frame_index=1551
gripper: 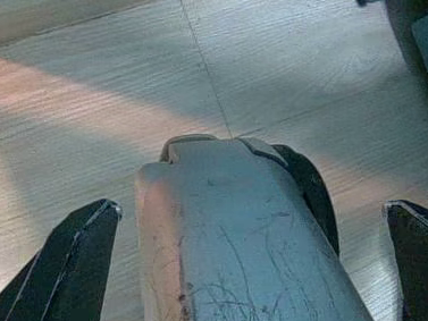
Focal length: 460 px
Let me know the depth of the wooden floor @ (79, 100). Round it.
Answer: About 50 centimetres
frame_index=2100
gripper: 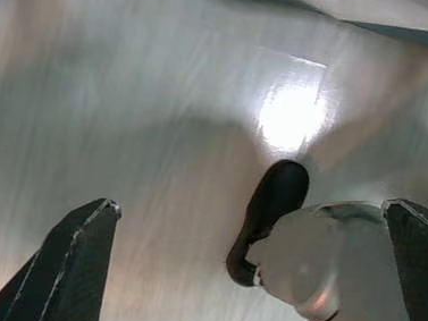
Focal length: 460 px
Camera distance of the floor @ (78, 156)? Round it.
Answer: About 66 centimetres
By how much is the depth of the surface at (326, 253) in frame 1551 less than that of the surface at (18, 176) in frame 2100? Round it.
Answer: 51 centimetres
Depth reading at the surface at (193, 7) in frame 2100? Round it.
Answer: About 63 centimetres
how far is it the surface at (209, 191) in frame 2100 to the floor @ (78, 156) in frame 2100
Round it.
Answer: About 19 centimetres
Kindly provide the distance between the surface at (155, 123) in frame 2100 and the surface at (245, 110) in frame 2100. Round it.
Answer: About 13 centimetres
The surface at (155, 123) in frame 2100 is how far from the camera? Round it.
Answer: About 65 centimetres
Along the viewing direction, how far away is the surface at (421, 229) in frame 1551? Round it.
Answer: About 10 centimetres
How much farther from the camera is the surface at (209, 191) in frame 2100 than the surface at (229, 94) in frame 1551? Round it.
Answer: 12 centimetres
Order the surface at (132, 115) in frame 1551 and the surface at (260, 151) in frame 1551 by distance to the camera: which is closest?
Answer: The surface at (260, 151) in frame 1551
